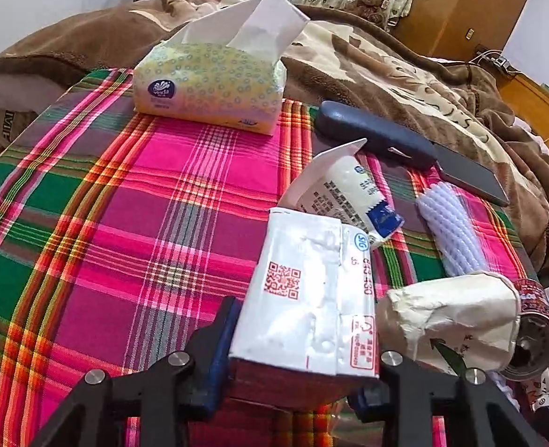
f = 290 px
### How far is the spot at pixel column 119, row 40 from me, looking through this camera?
Estimated at 35.7 cm.

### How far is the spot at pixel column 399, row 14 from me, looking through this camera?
Estimated at 177.9 cm.

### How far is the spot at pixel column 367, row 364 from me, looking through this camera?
Estimated at 6.0 cm.

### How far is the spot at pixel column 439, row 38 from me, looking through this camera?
Estimated at 136.7 cm.

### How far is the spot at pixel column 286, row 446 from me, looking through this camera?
Estimated at 10.2 cm.

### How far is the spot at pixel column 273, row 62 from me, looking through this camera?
Estimated at 23.6 cm.

